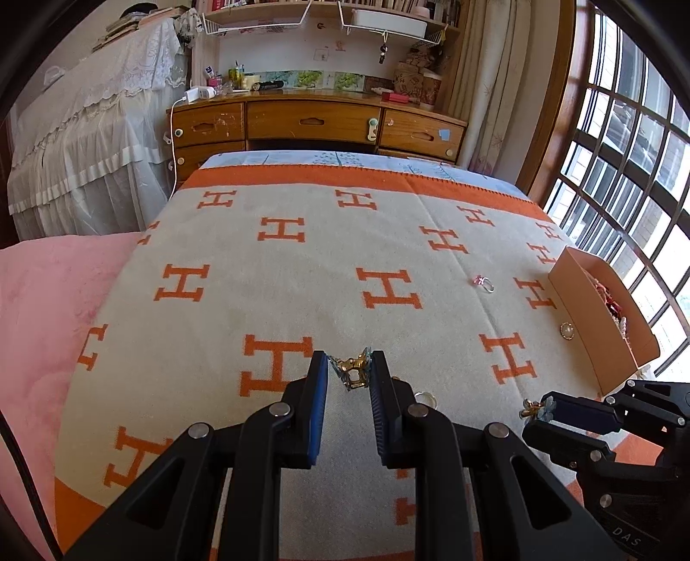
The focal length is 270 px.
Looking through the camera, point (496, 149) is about 812 mm away.
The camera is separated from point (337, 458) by 123 mm.
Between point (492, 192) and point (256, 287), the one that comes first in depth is point (256, 287).
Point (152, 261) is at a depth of 206 mm.
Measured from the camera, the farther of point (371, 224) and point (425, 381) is point (371, 224).
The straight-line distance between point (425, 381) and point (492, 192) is 423 mm.
